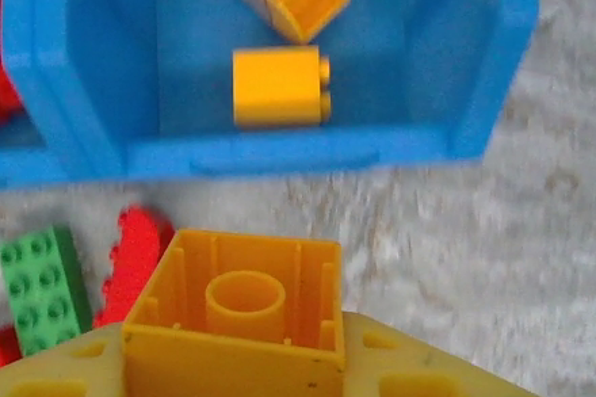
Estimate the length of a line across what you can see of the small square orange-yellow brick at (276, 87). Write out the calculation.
Actual size ~ 4.0 cm
Edge pixels: (233, 87), (324, 87)
Size in pixels = 324 - 233 = 91 px
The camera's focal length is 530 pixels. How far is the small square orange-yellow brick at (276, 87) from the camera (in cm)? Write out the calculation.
Distance = focal length * actual size / size in pixels = 530 * 4.0 / 91 = 23.3 cm
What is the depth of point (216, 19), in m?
0.28
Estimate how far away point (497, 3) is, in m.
0.15
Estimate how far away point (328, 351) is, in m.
0.07
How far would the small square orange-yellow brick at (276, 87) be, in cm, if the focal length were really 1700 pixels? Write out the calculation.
Distance = focal length * actual size / size in pixels = 1700 * 4.0 / 91 = 74.7 cm
